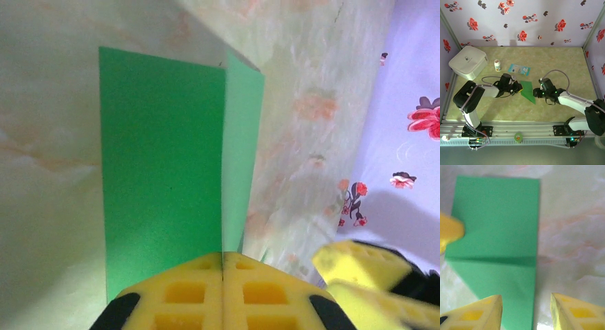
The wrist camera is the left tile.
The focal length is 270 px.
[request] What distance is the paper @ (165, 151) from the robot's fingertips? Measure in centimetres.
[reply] 4.3 cm
